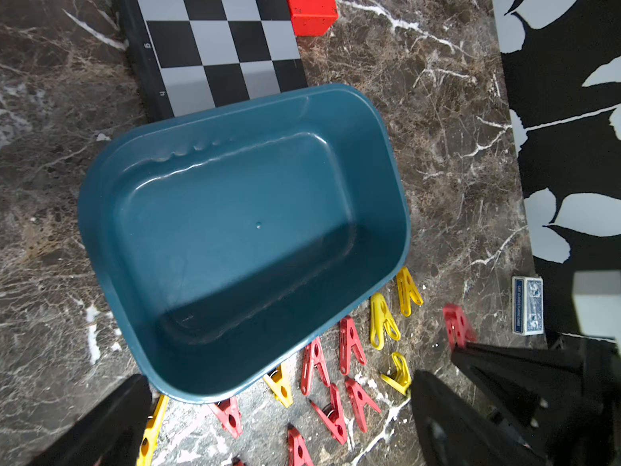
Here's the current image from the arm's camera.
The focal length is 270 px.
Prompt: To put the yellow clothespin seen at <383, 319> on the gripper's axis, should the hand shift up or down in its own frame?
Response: Down

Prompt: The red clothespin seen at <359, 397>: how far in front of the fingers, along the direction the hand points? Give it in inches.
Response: Approx. 4.9 inches

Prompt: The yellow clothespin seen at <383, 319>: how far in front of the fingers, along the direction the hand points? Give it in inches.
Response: Approx. 6.6 inches

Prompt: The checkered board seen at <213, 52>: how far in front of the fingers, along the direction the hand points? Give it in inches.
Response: Approx. 7.4 inches

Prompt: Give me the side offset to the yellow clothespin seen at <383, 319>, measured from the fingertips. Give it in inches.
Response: Right 4.8 inches

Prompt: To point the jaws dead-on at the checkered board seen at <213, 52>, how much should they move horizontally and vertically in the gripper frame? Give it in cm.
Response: Left 5.0 centimeters; up 11.1 centimeters

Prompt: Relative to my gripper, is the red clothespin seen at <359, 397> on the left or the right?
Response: Right

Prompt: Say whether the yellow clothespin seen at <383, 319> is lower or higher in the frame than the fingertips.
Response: Higher

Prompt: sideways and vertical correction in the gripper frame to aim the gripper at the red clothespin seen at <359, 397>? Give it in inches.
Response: Right 3.6 inches; down 7.8 inches

